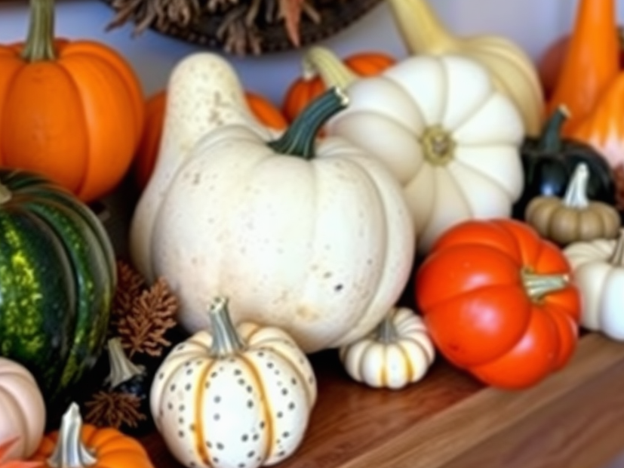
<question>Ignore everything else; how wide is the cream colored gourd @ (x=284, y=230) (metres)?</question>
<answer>0.152 m</answer>
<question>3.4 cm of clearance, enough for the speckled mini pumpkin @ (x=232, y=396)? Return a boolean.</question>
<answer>false</answer>
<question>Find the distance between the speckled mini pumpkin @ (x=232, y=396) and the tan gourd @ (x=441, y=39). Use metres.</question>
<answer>0.435 m</answer>
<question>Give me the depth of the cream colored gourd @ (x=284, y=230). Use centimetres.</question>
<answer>90.8 cm</answer>
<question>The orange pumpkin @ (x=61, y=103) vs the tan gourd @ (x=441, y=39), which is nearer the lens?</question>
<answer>the orange pumpkin</answer>
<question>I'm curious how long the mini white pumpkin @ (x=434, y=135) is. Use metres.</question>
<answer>0.172 m</answer>
